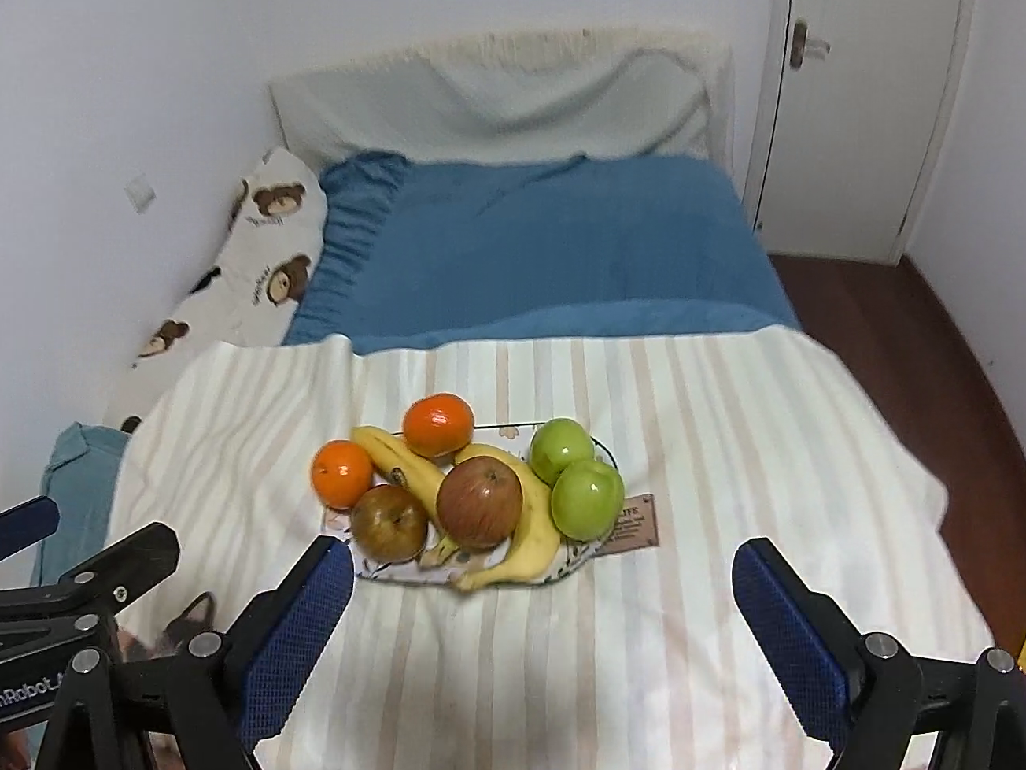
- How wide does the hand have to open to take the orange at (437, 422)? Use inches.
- 2.6 in.
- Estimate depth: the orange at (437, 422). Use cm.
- 41.8 cm.
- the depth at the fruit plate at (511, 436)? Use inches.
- 18.0 in.
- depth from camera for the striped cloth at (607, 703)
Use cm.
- 31.0 cm.
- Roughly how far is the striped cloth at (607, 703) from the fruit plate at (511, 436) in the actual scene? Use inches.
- 10.0 in.
